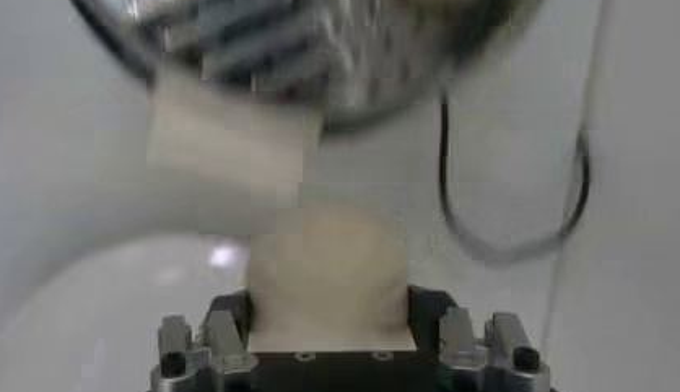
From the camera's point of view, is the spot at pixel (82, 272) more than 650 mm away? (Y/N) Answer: N
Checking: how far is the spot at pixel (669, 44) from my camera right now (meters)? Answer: about 0.563 m
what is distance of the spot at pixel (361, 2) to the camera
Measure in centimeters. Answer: about 33.7 cm
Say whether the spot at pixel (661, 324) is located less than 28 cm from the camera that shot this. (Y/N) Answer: N
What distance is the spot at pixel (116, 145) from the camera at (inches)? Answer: about 17.1 in
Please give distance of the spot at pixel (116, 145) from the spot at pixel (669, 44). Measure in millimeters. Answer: about 551 mm
